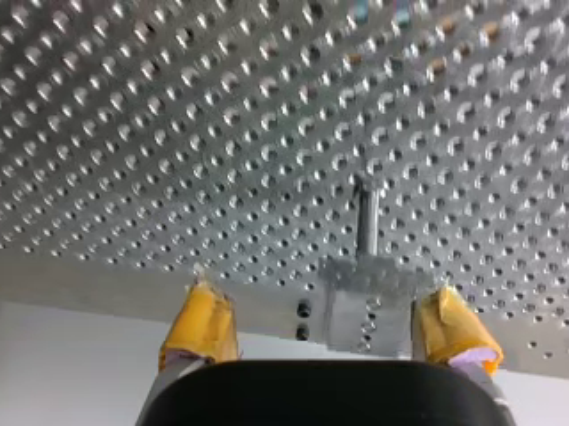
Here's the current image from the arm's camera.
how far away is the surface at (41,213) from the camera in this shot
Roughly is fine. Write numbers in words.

Thirty-seven centimetres

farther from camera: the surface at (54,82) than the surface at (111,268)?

No

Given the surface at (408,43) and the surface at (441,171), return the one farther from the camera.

The surface at (441,171)

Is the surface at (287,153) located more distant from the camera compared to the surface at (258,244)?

No

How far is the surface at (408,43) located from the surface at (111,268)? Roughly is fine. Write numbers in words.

Twenty-seven centimetres

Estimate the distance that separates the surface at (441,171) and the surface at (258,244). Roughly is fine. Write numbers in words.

Thirteen centimetres

